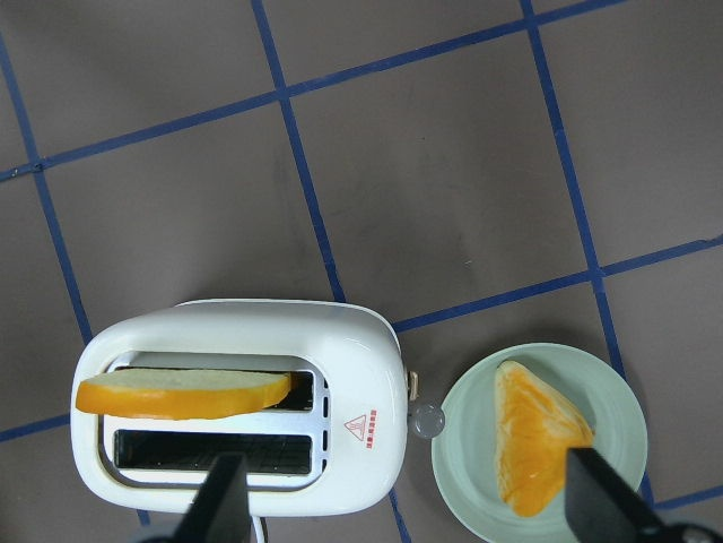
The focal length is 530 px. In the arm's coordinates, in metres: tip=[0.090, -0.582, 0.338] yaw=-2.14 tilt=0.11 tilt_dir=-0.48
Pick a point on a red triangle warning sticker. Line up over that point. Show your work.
Red triangle warning sticker: at (357, 424)
Going straight down, the gripper lands at: (386, 359)
Offset right in the image ≈ -0.019 m
Offset up in the image ≈ -0.041 m
Image right, in the arm's axes = (cos(yaw), sin(yaw)) = (cos(-2.14), sin(-2.14)) = (-0.539, -0.842)
Image up, in the arm's axes = (-sin(yaw), cos(yaw)) = (0.842, -0.539)
Move = offset right * image right + offset up * image up = -0.019 * (-0.539, -0.842) + (-0.041) * (0.842, -0.539) = (-0.024, 0.038) m
New position = tip + move = (0.090, -0.582) + (-0.024, 0.038) = (0.066, -0.544) m
Length of the move = sqrt((-0.024)^2 + 0.038^2) = 0.045 m
Lined up to begin with (within 0.02 m)? 0.045 >= 0.02, so no
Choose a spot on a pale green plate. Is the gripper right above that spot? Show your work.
Pale green plate: at (463, 451)
Going straight down, the gripper lands at: (386, 359)
Offset right in the image ≈ 0.076 m
Offset up in the image ≈ -0.119 m
Image right, in the arm's axes = (cos(yaw), sin(yaw)) = (cos(-2.14), sin(-2.14)) = (-0.539, -0.842)
Image up, in the arm's axes = (-sin(yaw), cos(yaw)) = (0.842, -0.539)
Move = offset right * image right + offset up * image up = 0.076 * (-0.539, -0.842) + (-0.119) * (0.842, -0.539) = (-0.141, 0.000) m
New position = tip + move = (0.090, -0.582) + (-0.141, 0.000) = (-0.051, -0.582) m
Length of the move = sqrt((-0.141)^2 + 0.000^2) = 0.141 m
Lined up (within 0.02 m)? 0.141 >= 0.02, so no
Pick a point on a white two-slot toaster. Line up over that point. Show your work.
White two-slot toaster: at (324, 449)
Going straight down, the gripper lands at: (386, 359)
Offset right in the image ≈ -0.042 m
Offset up in the image ≈ -0.059 m
Image right, in the arm's axes = (cos(yaw), sin(yaw)) = (cos(-2.14), sin(-2.14)) = (-0.539, -0.842)
Image up, in the arm's axes = (-sin(yaw), cos(yaw)) = (0.842, -0.539)
Move = offset right * image right + offset up * image up = -0.042 * (-0.539, -0.842) + (-0.059) * (0.842, -0.539) = (-0.027, 0.067) m
New position = tip + move = (0.090, -0.582) + (-0.027, 0.067) = (0.063, -0.515) m
Length of the move = sqrt((-0.027)^2 + 0.067^2) = 0.072 m
Lined up to begin with (within 0.02 m)? 0.072 >= 0.02, so no
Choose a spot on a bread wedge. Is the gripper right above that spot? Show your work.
Bread wedge: at (540, 423)
Going straight down, the gripper lands at: (386, 359)
Offset right in the image ≈ 0.135 m
Offset up in the image ≈ -0.080 m
Image right, in the arm's axes = (cos(yaw), sin(yaw)) = (cos(-2.14), sin(-2.14)) = (-0.539, -0.842)
Image up, in the arm's axes = (-sin(yaw), cos(yaw)) = (0.842, -0.539)
Move = offset right * image right + offset up * image up = 0.135 * (-0.539, -0.842) + (-0.080) * (0.842, -0.539) = (-0.140, -0.071) m
New position = tip + move = (0.090, -0.582) + (-0.140, -0.071) = (-0.050, -0.653) m
Length of the move = sqrt((-0.140)^2 + (-0.071)^2) = 0.157 m
Lined up (within 0.02 m)? 0.157 >= 0.02, so no
